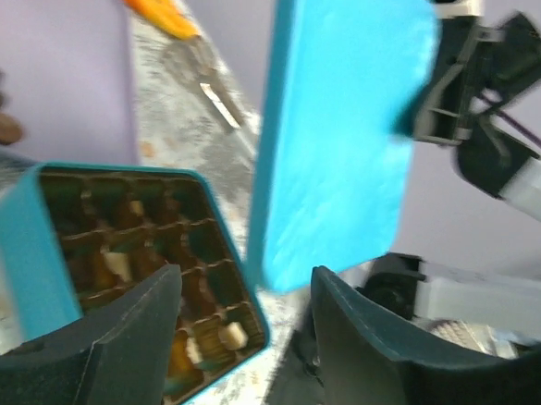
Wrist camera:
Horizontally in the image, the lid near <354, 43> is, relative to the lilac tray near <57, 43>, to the right.
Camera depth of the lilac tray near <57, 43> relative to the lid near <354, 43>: farther.
